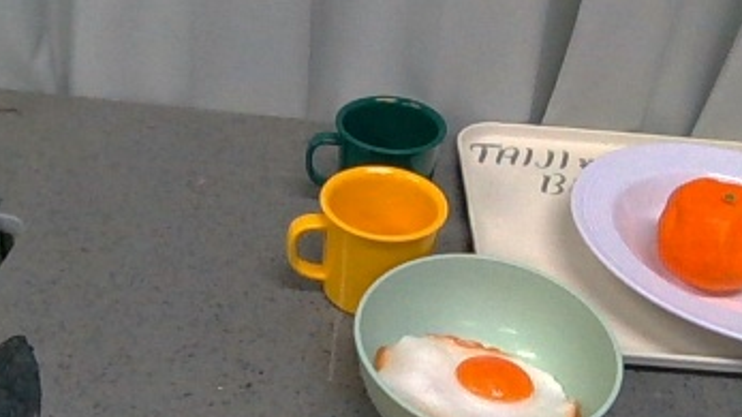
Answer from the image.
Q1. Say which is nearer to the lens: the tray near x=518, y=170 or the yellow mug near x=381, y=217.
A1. the yellow mug

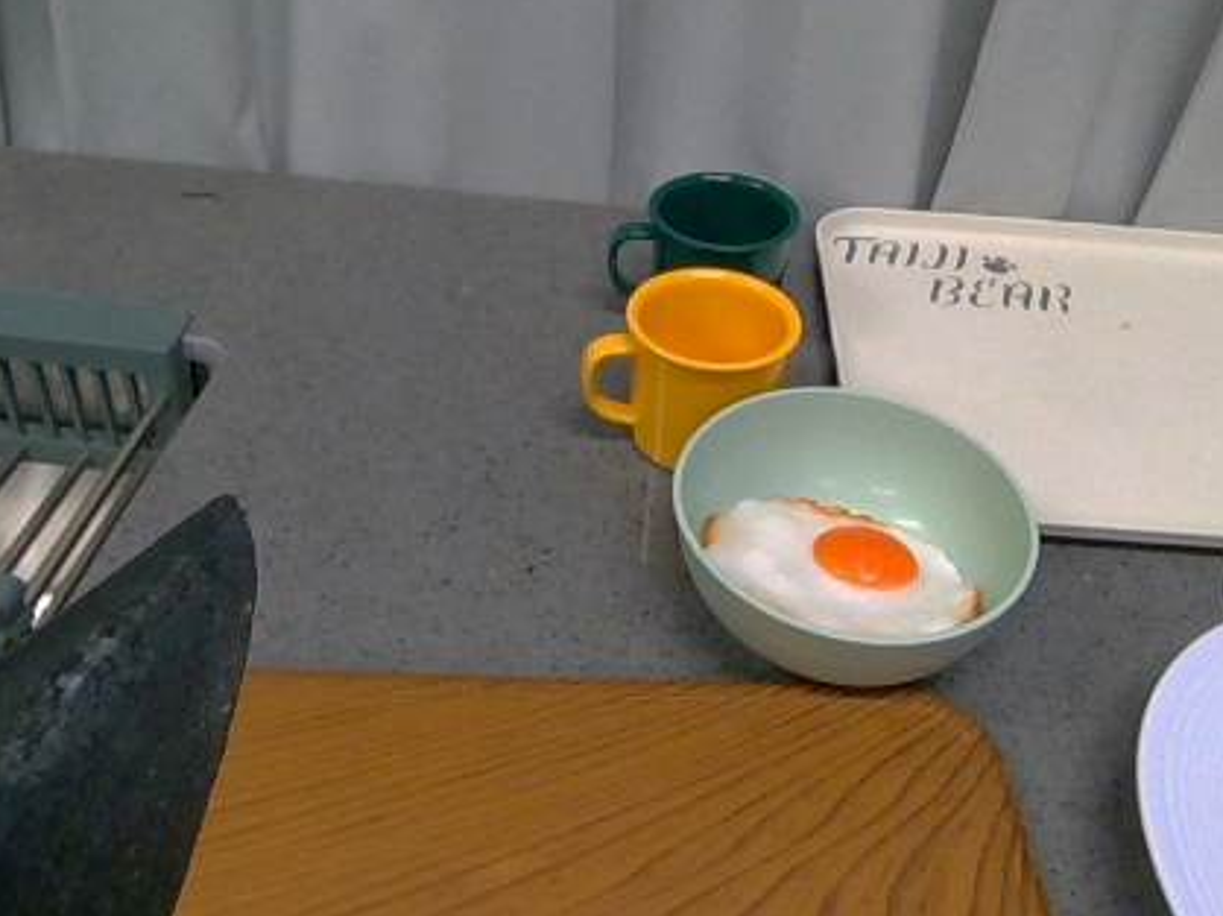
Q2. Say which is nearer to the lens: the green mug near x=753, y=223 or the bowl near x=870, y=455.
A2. the bowl

